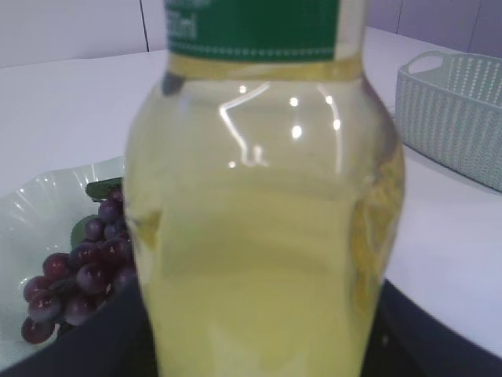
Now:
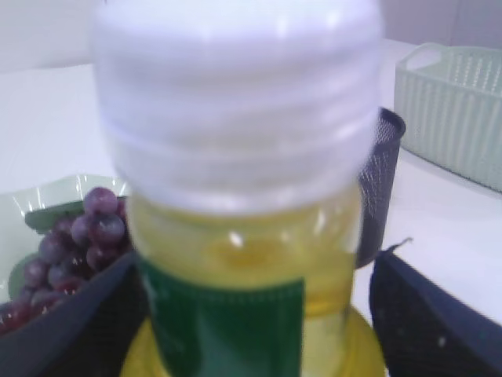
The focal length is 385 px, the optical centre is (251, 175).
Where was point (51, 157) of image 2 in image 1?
[95, 140]
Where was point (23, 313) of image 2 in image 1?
[95, 252]
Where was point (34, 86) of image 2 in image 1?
[76, 75]
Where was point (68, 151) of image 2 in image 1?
[109, 135]
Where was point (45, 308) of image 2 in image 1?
[111, 248]
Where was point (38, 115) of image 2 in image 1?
[81, 102]
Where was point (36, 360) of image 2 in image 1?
on the gripper
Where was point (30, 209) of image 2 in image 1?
[87, 182]
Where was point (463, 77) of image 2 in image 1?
[462, 82]
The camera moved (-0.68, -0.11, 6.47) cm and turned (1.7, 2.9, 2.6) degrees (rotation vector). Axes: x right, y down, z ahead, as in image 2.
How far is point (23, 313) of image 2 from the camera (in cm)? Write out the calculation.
Same point in image 1: (95, 252)
Lens distortion: small
Without the rotation = (95, 252) rotated by (-1.7, -2.9, -2.6) degrees = (75, 273)
Parallax in x = 75 − 23 = 52 px
Pixels from centre = 75 − 251 = -176 px
Depth = (focal length × move right − pixels from centre × move ahead) / parallax = (385 × (-0.68) − (-176) × 6.47) / 52 = (-261.8 − (-1138.72)) / 52 = 876.92 / 52 = 16.9 cm
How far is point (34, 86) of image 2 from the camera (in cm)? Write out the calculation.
Same point in image 1: (76, 75)
Lens distortion: small
Without the rotation = (76, 75) rotated by (-1.7, -2.9, -2.6) degrees = (49, 93)
Parallax in x = 49 − 34 = 15 px
Pixels from centre = 49 − 251 = -202 px
Depth = (focal length × move right − pixels from centre × move ahead) / parallax = (385 × (-0.68) − (-202) × 6.47) / 15 = (-261.8 − (-1306.94)) / 15 = 1045.14 / 15 = 69.7 cm
